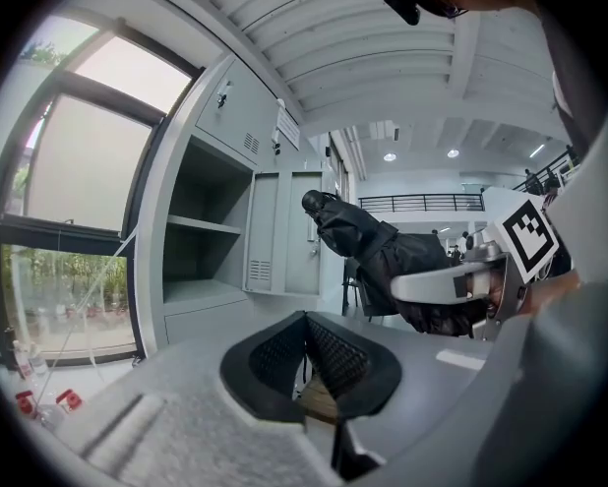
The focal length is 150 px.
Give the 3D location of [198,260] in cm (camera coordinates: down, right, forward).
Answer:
(8.7, -53.5, 65.8)

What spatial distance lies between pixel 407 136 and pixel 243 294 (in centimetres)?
589.3

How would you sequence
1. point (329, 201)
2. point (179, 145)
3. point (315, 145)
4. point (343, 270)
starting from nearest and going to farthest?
point (329, 201) < point (179, 145) < point (343, 270) < point (315, 145)

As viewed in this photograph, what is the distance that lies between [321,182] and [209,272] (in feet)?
1.989

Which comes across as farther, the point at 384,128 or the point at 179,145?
the point at 384,128

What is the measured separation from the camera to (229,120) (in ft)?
1.212

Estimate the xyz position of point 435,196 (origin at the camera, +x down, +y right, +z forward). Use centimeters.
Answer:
(-195.2, 548.8, 483.3)

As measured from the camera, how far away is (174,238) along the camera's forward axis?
557 mm

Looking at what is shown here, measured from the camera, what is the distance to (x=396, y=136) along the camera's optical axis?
365.5cm

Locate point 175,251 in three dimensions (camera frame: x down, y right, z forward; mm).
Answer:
(39, -594, 562)

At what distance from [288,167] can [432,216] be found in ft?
22.347

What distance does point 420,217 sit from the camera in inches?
201.48

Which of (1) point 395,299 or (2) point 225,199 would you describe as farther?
(2) point 225,199

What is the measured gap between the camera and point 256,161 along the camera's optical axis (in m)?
0.494

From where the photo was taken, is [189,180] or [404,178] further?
[404,178]

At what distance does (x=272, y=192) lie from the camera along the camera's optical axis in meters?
0.485

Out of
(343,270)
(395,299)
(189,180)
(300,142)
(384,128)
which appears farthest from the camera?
(384,128)

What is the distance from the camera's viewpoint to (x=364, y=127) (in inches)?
147.39

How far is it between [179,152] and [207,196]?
46.8 centimetres

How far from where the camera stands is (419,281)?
0.394ft

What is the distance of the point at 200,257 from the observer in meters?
0.652

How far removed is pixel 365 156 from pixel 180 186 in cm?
616.2

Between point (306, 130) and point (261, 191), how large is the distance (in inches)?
69.26
